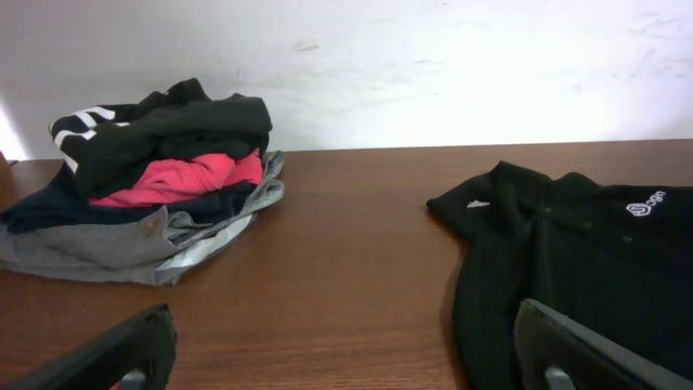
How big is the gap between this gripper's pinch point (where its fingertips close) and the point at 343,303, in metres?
0.23

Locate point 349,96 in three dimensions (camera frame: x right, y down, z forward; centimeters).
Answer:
(0.2, -16.3, 58.0)

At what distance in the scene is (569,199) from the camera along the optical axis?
1.415ft

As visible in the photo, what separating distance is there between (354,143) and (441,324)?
38.6 centimetres

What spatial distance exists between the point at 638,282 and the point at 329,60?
47.7 centimetres

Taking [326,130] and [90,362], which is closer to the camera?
[90,362]

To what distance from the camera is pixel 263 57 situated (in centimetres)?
54.7

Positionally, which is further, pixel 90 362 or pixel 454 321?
pixel 454 321

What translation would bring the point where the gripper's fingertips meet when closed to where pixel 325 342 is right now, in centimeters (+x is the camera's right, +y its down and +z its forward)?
(-1.7, 8.5, 18.9)

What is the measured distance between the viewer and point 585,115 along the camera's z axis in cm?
60.5

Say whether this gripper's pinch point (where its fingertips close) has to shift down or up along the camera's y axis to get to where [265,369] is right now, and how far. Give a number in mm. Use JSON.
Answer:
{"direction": "down", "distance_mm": 98}

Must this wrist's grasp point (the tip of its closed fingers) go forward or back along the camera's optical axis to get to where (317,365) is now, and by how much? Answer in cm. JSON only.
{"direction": "forward", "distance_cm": 17.2}

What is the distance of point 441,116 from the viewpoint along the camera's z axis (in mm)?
600

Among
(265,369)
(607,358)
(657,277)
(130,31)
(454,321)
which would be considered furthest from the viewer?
(130,31)

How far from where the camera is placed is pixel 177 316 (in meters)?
0.31

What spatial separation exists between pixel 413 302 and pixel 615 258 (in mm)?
219

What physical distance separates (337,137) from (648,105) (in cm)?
53.9

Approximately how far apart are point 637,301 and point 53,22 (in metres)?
0.80

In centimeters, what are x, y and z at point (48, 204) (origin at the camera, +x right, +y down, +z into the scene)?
(-32.2, 0.9, 37.4)

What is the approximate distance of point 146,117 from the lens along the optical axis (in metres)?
0.39

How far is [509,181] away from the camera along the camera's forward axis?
458mm

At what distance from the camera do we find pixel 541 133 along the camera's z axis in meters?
0.62

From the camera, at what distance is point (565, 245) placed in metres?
0.37

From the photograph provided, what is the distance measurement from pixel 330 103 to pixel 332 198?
190 mm

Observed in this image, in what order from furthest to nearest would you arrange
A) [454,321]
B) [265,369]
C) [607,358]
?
[454,321], [265,369], [607,358]

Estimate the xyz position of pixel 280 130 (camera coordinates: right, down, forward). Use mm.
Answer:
(-115, -112, 605)

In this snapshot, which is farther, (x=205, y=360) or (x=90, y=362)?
(x=205, y=360)
